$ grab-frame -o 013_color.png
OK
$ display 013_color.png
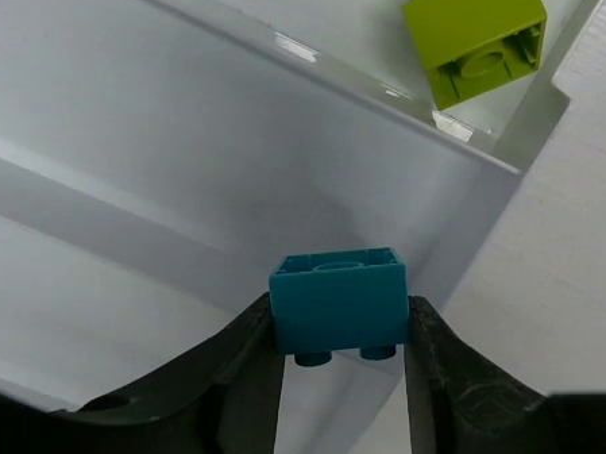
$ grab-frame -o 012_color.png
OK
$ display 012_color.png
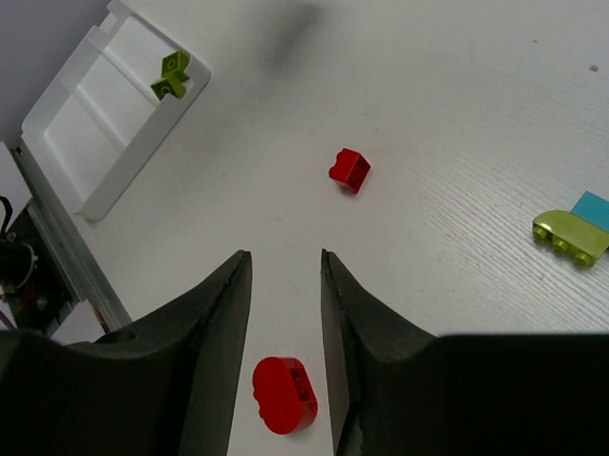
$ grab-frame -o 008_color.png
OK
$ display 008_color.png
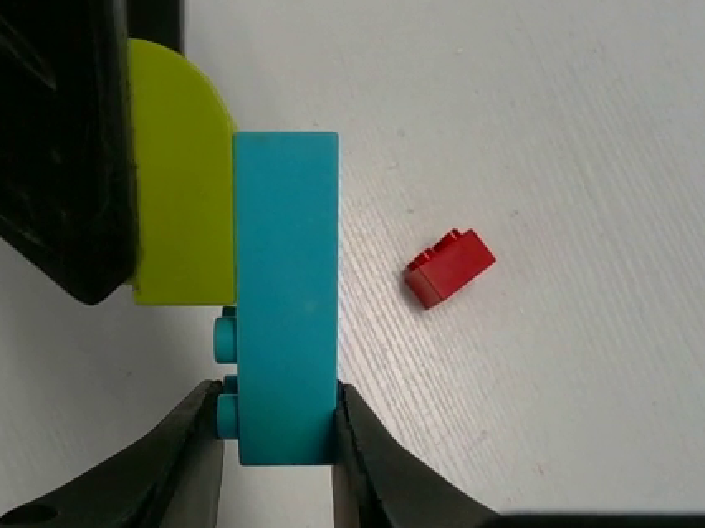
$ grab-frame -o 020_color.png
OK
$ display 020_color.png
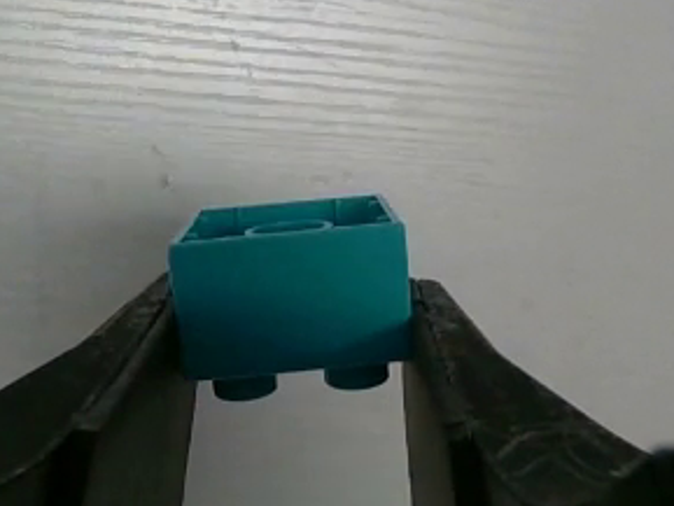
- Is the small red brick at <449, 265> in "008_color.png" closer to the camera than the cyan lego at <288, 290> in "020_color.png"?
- No
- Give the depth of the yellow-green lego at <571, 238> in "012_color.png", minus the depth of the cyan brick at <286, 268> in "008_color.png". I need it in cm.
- 17.4 cm
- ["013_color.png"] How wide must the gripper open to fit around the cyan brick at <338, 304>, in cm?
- 3.3 cm
